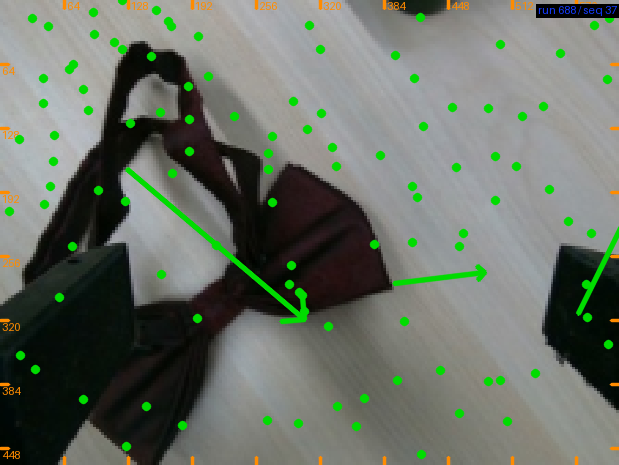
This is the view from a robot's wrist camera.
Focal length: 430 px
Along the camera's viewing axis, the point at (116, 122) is 0.16 metres out.
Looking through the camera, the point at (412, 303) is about 0.17 metres away.
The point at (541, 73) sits 0.17 metres from the camera.
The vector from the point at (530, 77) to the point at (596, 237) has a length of 0.07 metres.
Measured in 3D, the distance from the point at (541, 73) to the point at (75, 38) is 0.19 metres.
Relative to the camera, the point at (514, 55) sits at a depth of 0.17 metres.
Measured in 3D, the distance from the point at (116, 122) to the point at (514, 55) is 0.16 metres.
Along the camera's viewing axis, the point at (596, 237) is 0.17 metres out.
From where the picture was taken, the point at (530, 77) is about 0.17 metres away.
